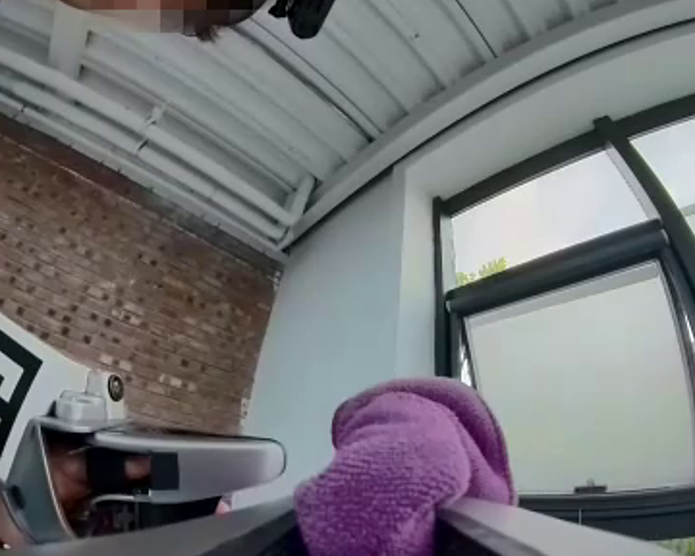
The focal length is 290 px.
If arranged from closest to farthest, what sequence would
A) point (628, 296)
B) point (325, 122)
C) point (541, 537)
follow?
point (541, 537), point (628, 296), point (325, 122)

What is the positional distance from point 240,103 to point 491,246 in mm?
1488

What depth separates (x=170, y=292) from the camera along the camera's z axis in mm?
1464

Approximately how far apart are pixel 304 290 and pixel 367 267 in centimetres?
50.5

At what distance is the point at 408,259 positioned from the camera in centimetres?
112.0

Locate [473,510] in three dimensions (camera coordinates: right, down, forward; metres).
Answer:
(0.036, 0.065, 0.061)

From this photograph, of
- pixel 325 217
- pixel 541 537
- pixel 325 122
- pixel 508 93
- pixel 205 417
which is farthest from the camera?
pixel 325 217

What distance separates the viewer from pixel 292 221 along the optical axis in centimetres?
170.1

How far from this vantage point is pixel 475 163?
132.3 cm

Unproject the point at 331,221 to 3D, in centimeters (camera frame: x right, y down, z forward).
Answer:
(-10.1, -34.6, 180.2)

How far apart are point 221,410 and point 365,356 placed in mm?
949

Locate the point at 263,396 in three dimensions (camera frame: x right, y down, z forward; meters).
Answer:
(-0.442, 0.592, 1.392)

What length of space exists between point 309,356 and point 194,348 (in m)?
0.672

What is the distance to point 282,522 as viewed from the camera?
0.063 meters

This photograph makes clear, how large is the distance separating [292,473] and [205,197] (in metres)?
1.522

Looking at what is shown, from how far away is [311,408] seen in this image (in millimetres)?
1057

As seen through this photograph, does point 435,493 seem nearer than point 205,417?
Yes

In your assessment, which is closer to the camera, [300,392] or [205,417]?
[300,392]

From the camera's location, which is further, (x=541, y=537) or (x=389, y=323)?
(x=389, y=323)

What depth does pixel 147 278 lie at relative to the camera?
1.407 m

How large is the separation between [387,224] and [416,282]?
0.322 metres

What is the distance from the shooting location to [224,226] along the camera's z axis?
1.805 meters

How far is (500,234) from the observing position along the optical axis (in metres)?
1.230
